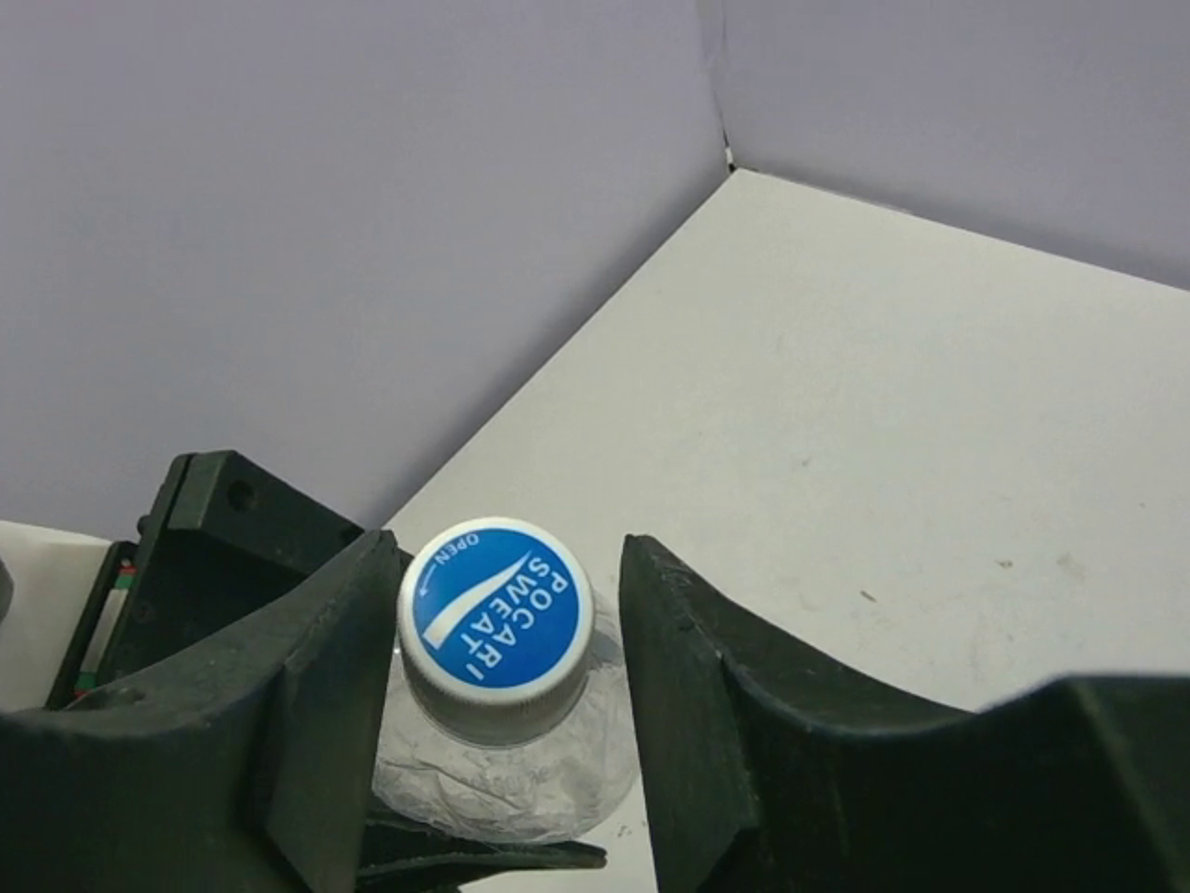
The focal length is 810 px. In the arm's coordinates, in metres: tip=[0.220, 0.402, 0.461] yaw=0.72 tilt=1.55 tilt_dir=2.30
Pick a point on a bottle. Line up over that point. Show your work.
Bottle: pixel (486, 572)
Where the gripper would land: below the image
Offset right in the image ≈ 0.006 m
Offset up in the image ≈ -0.019 m (measured parallel to the ground, though from here the point appears above the landing spot)
Image right, in the arm's axes = (cos(yaw), sin(yaw)) = (cos(0.72), sin(0.72)) = (0.752, 0.659)
Image up, in the arm's axes = (-sin(yaw), cos(yaw)) = (-0.659, 0.752)
Move = offset right · image right + offset up · image up = 0.006 · (0.752, 0.659) + (-0.019) · (-0.659, 0.752) = (0.017, -0.010) m
New position = tip + move = (0.220, 0.402) + (0.017, -0.010) = (0.237, 0.392) m
Distance to move = √(0.017² + (-0.010)²) = 0.01972 m
Lined up to begin with (within 0.02 m)? 0.01972 < 0.02, so yes
